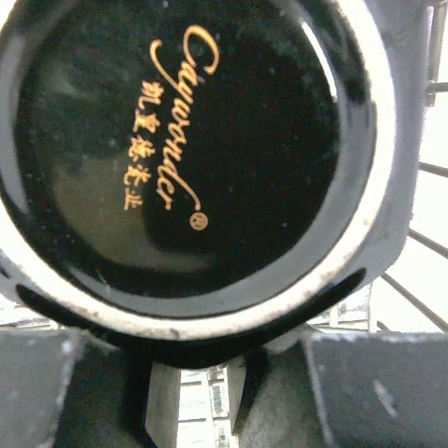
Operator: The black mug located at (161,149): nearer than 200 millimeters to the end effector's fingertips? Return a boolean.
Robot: true
